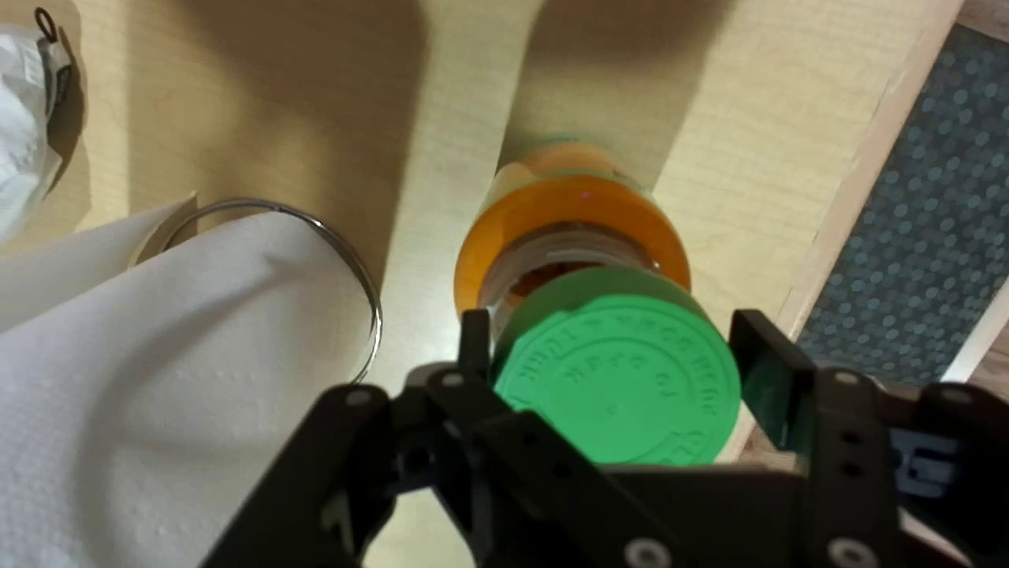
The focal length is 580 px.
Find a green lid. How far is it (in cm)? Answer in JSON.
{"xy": [615, 361], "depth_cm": 15.2}
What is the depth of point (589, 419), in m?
0.16
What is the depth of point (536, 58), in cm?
32.1
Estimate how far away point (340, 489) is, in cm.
9.0
